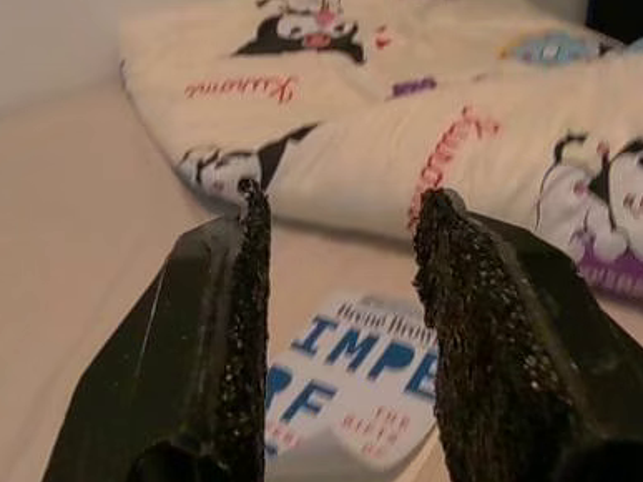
### In this image, which is closer: the surface at 432,178 or the surface at 441,396?
Of the two, the surface at 432,178 and the surface at 441,396, the one nearest the camera is the surface at 441,396.

### Distance of the surface at 112,444 from the lens? Roughly is fine.
The surface at 112,444 sits 6cm from the camera.

### How far is the surface at 490,436 from me, looking through this camera? Roughly is fine.
Looking through the camera, the surface at 490,436 is about 8cm away.

### How far from the surface at 95,130 is the surface at 432,178? Roughly is fine.
distance from the surface at 432,178 to the surface at 95,130 is roughly 49cm

### Which is at a greater distance from the camera, the surface at 95,130 or the surface at 97,381?
Of the surface at 95,130 and the surface at 97,381, the one sitting further away is the surface at 95,130.

### Can you tell how far the surface at 376,10 is from the camera? Roughly is fine.
The depth of the surface at 376,10 is 99cm.

### In the actual world, the surface at 112,444 is how far from the surface at 490,436? Roughly is fine.
The segment joining the surface at 112,444 and the surface at 490,436 has a length of 4cm.

